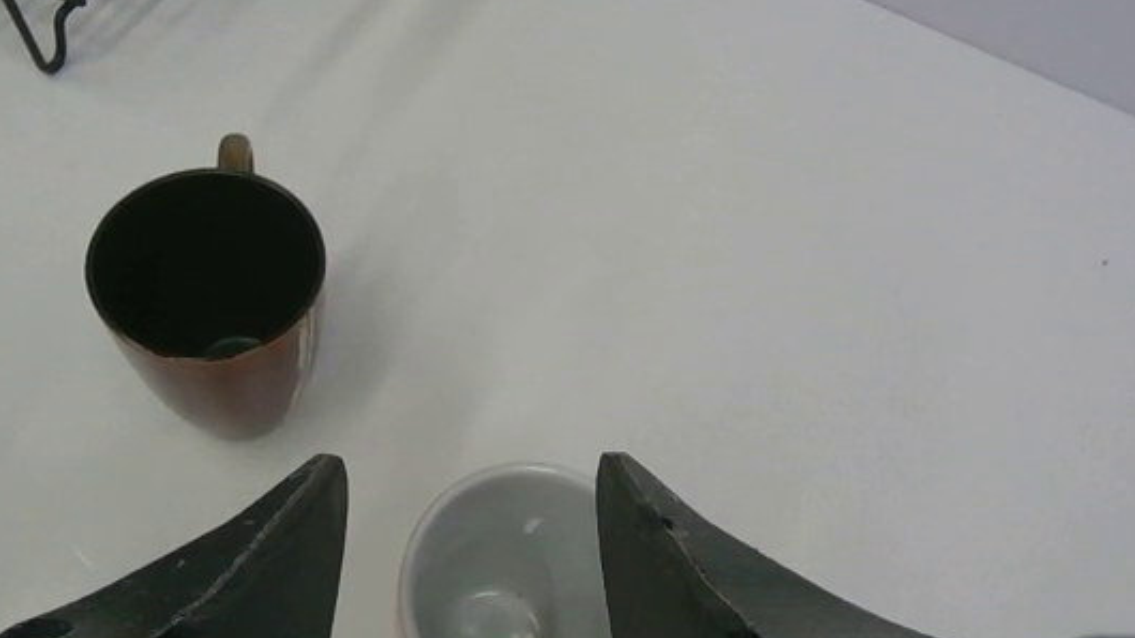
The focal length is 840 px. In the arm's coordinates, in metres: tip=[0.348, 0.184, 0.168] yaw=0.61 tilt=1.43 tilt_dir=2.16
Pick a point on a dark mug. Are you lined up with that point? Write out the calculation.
Dark mug: at (204, 268)
Where the gripper would land, going straight down: (429, 603)
Error right in the image ≈ -0.078 m
Error up in the image ≈ 0.112 m
Image right, in the arm's axes = (cos(yaw), sin(yaw)) = (cos(0.61), sin(0.61)) = (0.820, 0.573)
Image up, in the arm's axes = (-sin(yaw), cos(yaw)) = (-0.573, 0.820)
Move = error right × image right + error up × image up = -0.078 × (0.820, 0.573) + 0.112 × (-0.573, 0.820) = (-0.128, 0.047) m
Goal = tip + move = (0.348, 0.184) + (-0.128, 0.047) = (0.220, 0.231) m
Distance to move = √((-0.128)² + 0.047²) = 0.136 m
Lined up (within 0.02 m)? 0.136 ≥ 0.02, so no
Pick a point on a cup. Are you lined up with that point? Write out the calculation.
Cup: at (504, 632)
Where the gripper would land, going straight down: (429, 603)
Error right in the image ≈ 0.030 m
Error up in the image ≈ 0.010 m (measured parallel to the ground, though from here the point appears below the landing spot)
Image right, in the arm's axes = (cos(yaw), sin(yaw)) = (cos(0.61), sin(0.61)) = (0.820, 0.573)
Image up, in the arm's axes = (-sin(yaw), cos(yaw)) = (-0.573, 0.820)
Move = error right × image right + error up × image up = 0.030 × (0.820, 0.573) + 0.010 × (-0.573, 0.820) = (0.019, 0.025) m
Goal = tip + move = (0.348, 0.184) + (0.019, 0.025) = (0.367, 0.209) m
Distance to move = √(0.019² + 0.025²) = 0.031 m
Lined up (within 0.02 m)? 0.031 ≥ 0.02, so no
